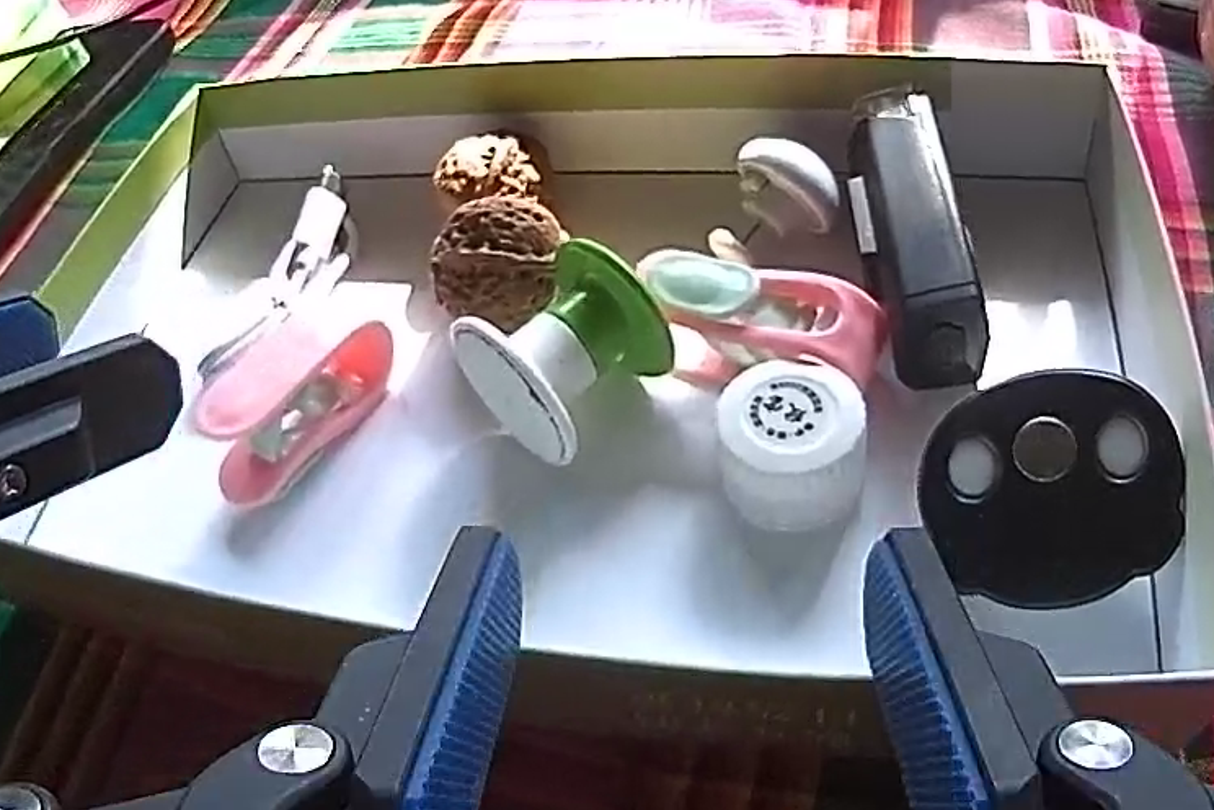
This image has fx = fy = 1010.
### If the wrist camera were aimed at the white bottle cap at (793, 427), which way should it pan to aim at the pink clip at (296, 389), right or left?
Left.

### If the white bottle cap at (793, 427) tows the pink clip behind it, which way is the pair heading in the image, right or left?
Right.

